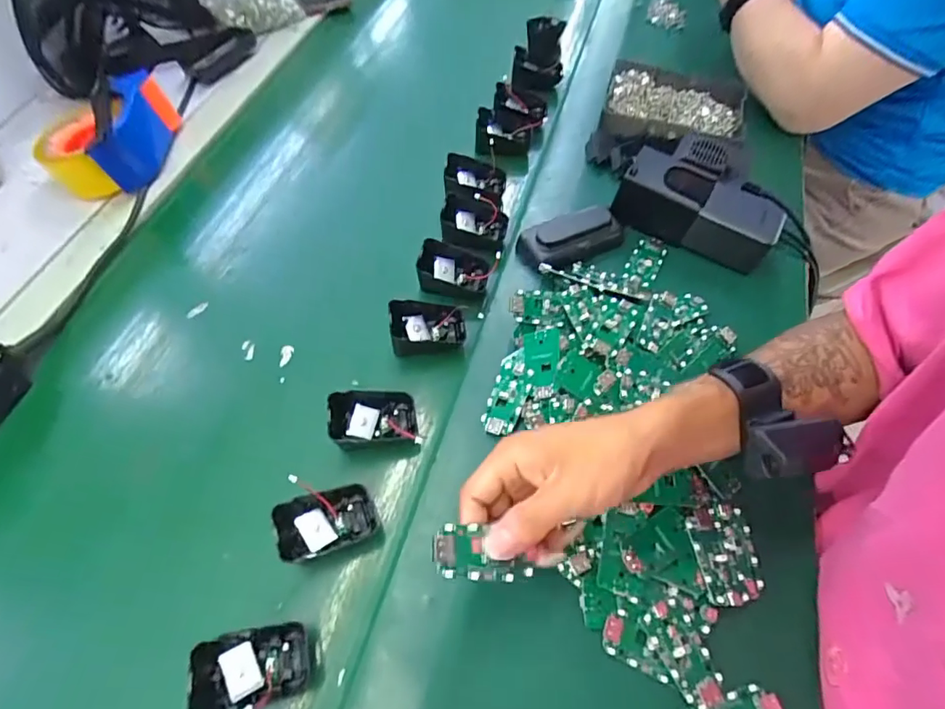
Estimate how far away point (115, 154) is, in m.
0.549
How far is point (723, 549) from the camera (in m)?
0.368
